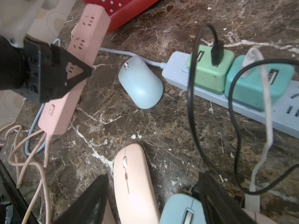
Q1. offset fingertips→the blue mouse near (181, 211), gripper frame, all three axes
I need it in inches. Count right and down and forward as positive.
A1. [1, 3, 1]

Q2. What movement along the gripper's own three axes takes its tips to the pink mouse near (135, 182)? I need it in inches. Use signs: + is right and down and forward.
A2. [-1, 3, 2]

